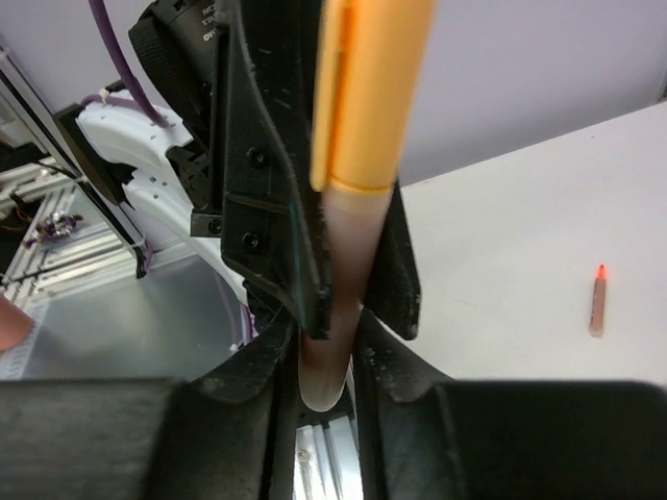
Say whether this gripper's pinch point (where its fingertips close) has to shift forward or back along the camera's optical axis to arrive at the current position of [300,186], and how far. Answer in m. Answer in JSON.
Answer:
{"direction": "back", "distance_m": 0.053}

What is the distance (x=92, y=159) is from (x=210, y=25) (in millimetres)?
288

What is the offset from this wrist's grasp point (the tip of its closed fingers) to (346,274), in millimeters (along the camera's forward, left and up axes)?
(-50, -5, 15)

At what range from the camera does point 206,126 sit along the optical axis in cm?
24.1

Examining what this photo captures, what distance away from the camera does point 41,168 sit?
1.043m

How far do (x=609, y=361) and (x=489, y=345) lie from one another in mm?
119

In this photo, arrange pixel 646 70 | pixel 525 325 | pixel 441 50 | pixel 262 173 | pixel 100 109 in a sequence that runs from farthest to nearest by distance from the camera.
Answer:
pixel 646 70 > pixel 441 50 > pixel 525 325 > pixel 100 109 > pixel 262 173

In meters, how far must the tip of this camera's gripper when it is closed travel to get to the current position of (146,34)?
0.178

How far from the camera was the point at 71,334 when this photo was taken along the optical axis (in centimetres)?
63.2

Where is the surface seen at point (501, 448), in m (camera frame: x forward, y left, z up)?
(0.032, -0.013, -0.015)

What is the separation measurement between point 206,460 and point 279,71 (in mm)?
106

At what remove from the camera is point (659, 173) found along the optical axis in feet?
1.956

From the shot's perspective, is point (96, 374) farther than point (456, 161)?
No

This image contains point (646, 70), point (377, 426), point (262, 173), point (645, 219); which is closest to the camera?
point (377, 426)

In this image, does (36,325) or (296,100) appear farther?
(36,325)

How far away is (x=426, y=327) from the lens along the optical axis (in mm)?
502

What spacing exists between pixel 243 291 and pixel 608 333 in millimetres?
398

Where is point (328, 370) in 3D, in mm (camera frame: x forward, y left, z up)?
(119, 1, -35)

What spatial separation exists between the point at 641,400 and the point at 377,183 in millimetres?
61

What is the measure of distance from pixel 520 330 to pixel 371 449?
449 millimetres

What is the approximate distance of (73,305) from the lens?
2.229ft

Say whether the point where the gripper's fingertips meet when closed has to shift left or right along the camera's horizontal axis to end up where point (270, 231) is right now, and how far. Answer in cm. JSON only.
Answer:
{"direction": "left", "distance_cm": 1.9}

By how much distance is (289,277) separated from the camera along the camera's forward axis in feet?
0.366

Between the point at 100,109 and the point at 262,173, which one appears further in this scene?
the point at 100,109

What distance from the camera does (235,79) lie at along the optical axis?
134mm

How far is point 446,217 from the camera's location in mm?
630

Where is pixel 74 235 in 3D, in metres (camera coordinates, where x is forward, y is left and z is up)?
(0.821, 0.523, 0.030)
